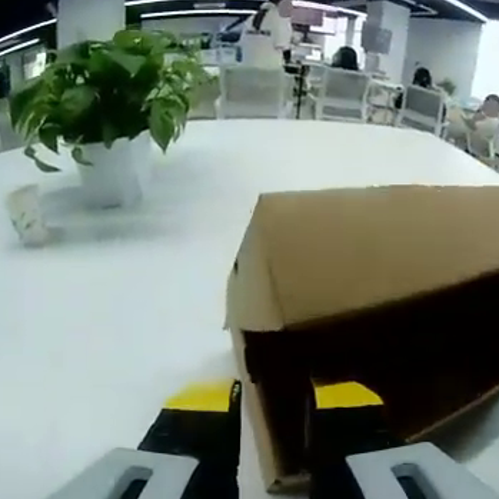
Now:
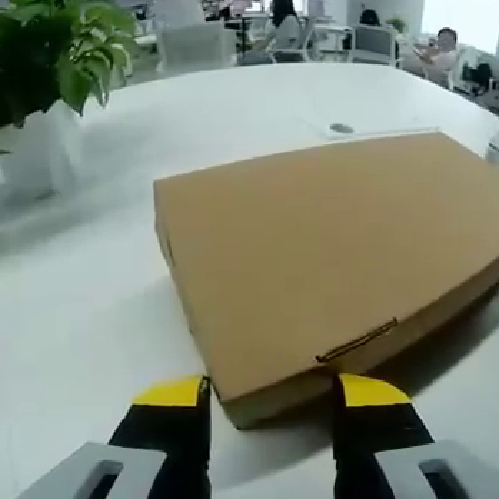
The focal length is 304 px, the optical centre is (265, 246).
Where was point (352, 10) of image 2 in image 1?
[406, 68]
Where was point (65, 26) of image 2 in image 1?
[154, 72]
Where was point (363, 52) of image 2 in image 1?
[412, 112]
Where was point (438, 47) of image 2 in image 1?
[484, 113]
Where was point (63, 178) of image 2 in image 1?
[131, 195]
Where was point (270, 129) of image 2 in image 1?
[309, 186]
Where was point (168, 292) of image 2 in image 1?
[209, 298]
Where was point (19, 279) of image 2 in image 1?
[86, 267]
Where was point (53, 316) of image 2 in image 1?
[115, 299]
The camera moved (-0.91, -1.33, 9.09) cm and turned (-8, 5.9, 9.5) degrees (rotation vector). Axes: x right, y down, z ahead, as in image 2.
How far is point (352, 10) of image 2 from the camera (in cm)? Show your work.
In image 1: (406, 68)
Lens distortion: too large to triangulate
Depth by eye ≈ 470.2 cm
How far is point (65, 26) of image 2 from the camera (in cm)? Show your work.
In image 1: (154, 72)
Lens distortion: too large to triangulate
Depth by eye ≈ 23.5 cm
